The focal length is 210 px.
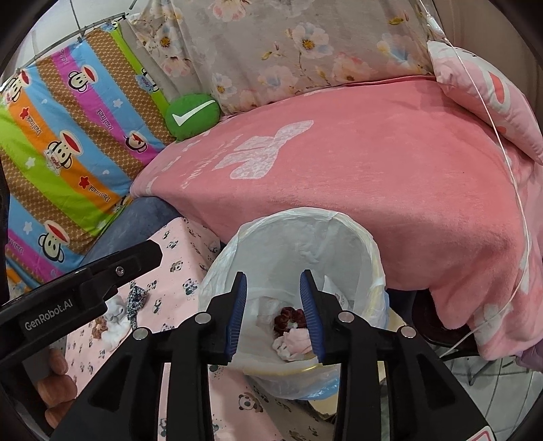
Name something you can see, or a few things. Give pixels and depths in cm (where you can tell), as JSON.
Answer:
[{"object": "white hotel packet", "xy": [334, 292]}, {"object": "pink cloth", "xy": [297, 341], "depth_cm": 35.6}, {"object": "white-lined trash bin", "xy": [305, 221], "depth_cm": 32.8}, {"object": "striped cartoon blanket", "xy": [68, 136]}, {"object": "dark red scrunchie", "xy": [287, 317], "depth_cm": 43.4}]

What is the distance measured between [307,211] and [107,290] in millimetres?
280

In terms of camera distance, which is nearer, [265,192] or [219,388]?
[219,388]

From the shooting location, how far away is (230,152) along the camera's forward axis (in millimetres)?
588

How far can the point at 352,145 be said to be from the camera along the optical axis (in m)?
0.36

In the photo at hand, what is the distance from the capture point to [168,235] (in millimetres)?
494

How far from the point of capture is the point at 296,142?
17.90 inches

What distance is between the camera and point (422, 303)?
394 mm

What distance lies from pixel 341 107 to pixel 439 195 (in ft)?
1.42

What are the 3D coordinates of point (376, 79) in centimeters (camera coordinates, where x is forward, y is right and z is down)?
(58.1, 39.6, -57.1)

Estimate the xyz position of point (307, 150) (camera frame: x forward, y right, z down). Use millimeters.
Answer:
(404, 71, -158)

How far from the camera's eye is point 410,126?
1.051ft

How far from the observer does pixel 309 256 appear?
389mm

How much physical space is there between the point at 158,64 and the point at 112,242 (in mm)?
1045

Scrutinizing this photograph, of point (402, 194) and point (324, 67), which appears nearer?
point (402, 194)

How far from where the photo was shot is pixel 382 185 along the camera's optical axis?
262mm

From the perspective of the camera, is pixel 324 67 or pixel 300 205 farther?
pixel 324 67

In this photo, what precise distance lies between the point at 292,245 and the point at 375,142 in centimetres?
24.6
